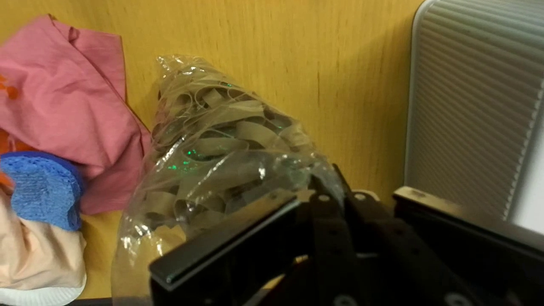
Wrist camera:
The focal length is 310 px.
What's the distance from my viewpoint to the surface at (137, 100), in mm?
338 millimetres
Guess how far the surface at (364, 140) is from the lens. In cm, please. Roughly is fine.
36 centimetres
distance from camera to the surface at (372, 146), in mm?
359 millimetres
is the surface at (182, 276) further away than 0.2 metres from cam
No
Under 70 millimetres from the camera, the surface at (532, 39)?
No
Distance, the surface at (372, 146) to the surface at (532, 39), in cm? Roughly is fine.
20 centimetres
